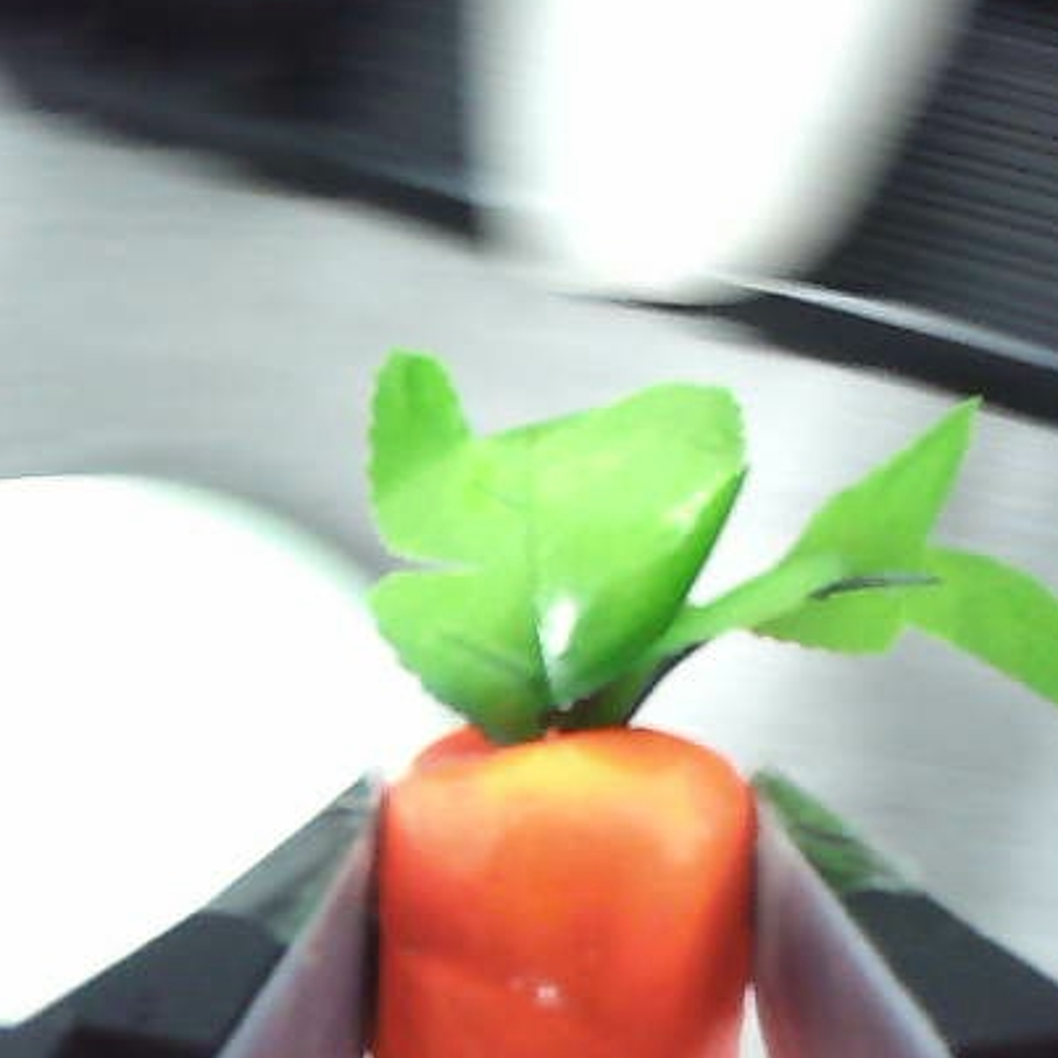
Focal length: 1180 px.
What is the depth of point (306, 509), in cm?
27.2
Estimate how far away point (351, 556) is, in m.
0.268
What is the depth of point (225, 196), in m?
0.296
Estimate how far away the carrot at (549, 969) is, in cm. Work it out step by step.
Actual size ≈ 3.5 cm
Edges: (379, 964), (745, 975)
Apparent size = √((745 - 379)² + (975 - 964)²) = 366 px
Depth = focal length × actual size / apparent size = 1180 × 3.5 / 366 = 11.3 cm
